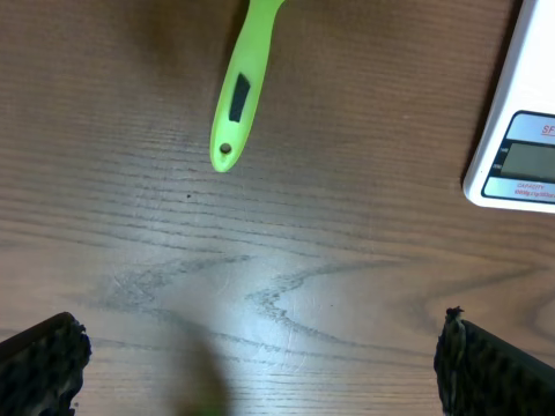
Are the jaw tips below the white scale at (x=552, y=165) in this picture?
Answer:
Yep.
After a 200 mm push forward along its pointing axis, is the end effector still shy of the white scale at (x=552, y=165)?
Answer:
Nope.
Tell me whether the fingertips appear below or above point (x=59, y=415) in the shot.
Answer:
Above.
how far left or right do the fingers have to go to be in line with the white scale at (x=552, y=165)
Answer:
Right 178 mm.
